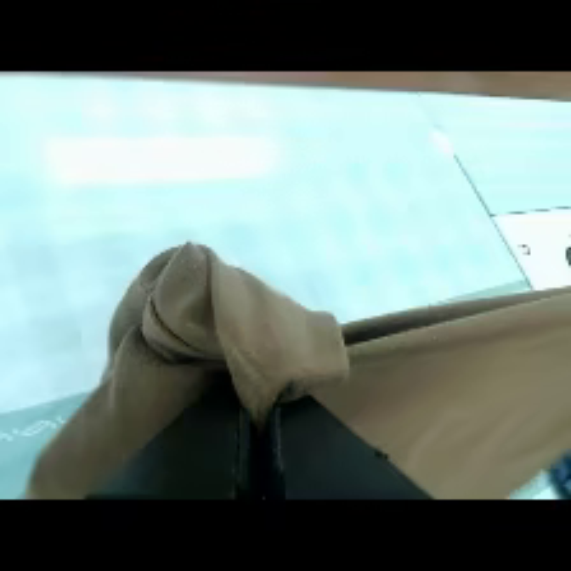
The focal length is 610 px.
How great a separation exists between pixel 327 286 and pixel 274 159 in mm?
175

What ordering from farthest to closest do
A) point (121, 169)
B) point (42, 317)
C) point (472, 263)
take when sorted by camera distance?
point (472, 263)
point (121, 169)
point (42, 317)

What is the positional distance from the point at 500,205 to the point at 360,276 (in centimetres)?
34.8

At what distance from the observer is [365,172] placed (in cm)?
82.3

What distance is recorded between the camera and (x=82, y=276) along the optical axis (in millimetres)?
559

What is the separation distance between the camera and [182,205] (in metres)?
0.652

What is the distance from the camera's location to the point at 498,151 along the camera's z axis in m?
1.012

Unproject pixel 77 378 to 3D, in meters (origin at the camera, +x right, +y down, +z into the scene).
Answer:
(-0.158, 0.070, 0.514)

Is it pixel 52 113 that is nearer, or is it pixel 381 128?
pixel 52 113

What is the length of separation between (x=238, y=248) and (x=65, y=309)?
20.2 cm

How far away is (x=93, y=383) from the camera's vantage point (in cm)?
51.8

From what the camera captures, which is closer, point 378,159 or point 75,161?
point 75,161

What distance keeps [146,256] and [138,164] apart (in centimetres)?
11.4

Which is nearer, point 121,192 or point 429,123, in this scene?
point 121,192

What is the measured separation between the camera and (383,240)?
2.558 ft

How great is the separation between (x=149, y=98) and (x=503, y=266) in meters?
0.539

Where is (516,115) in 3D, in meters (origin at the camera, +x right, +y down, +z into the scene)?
(0.448, -0.322, 1.097)

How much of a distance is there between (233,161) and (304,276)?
0.160 metres

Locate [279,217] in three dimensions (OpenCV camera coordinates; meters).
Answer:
(0.015, -0.090, 0.709)

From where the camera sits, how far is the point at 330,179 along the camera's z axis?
78.1cm

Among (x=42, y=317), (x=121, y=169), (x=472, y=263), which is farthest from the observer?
(x=472, y=263)

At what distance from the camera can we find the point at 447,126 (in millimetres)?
973

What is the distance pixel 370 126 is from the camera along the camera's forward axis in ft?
2.872
